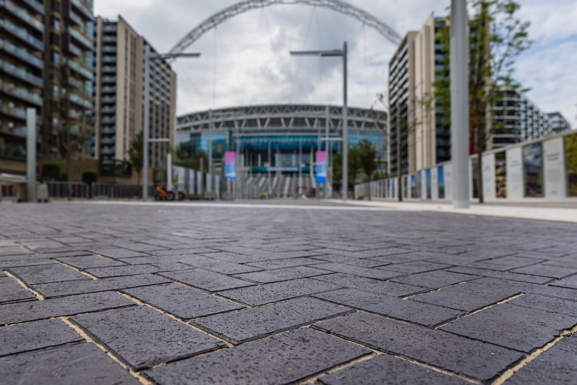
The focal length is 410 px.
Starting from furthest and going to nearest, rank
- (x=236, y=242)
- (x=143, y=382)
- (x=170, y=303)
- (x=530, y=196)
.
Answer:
(x=530, y=196) > (x=236, y=242) > (x=170, y=303) > (x=143, y=382)

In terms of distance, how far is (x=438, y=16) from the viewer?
54.9m

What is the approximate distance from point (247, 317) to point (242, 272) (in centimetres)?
83

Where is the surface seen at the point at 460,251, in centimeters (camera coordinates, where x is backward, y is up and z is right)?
(-330, -47, 138)

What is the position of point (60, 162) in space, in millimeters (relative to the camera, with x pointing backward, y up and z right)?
(-32797, 2397, -18407)

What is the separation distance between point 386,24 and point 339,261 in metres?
41.2

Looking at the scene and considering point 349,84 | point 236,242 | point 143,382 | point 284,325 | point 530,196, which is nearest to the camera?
point 143,382

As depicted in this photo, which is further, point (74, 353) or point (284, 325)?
point (284, 325)

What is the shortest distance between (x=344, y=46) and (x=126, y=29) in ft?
199

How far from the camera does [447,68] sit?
1645 cm

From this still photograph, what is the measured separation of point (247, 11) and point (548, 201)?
29.9m

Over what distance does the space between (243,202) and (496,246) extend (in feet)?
64.0

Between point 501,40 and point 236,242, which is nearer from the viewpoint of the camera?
point 236,242

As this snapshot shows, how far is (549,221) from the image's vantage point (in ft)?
23.1

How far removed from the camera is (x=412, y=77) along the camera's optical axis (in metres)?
57.8

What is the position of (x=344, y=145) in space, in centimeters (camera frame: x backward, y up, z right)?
(-2285, 262, 313)

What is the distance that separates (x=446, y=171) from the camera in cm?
1915

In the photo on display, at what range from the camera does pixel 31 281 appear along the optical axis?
1925mm

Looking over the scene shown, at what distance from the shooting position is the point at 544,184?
12020 millimetres

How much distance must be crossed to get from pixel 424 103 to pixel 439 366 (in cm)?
1811

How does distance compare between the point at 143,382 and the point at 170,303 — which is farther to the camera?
the point at 170,303

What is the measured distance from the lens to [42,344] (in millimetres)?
1135

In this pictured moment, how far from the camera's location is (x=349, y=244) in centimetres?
367
